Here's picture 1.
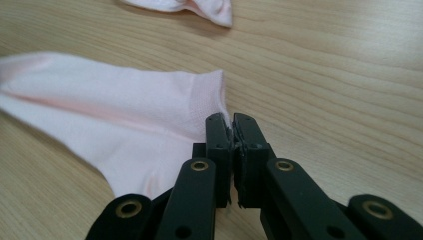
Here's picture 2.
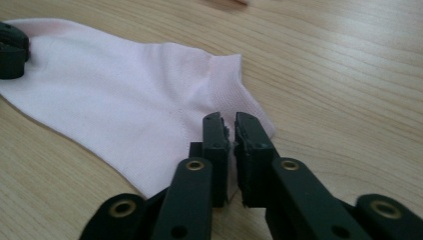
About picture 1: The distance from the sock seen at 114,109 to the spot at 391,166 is 6.1 inches.
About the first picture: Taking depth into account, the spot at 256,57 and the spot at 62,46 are 7.5 inches apart.
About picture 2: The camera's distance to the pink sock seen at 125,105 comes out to 4.5 inches.
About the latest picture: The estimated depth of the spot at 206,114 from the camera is 4.0 inches.
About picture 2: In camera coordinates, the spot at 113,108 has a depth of 5.0 inches.
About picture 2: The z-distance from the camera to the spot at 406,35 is 5.8 inches.
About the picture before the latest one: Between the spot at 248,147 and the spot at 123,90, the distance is 4.1 inches.
